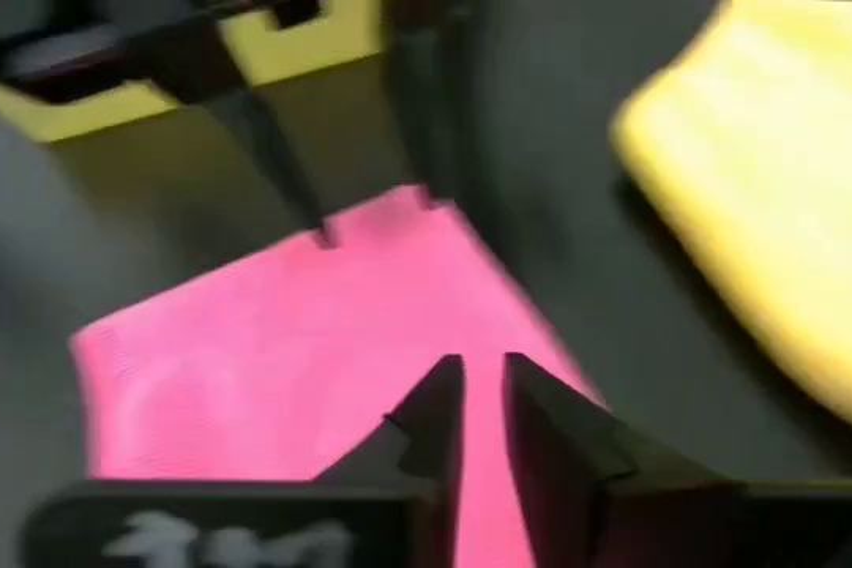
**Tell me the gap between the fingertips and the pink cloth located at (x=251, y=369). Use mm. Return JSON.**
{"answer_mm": 111}

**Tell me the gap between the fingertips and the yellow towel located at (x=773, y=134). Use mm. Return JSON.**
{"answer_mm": 146}

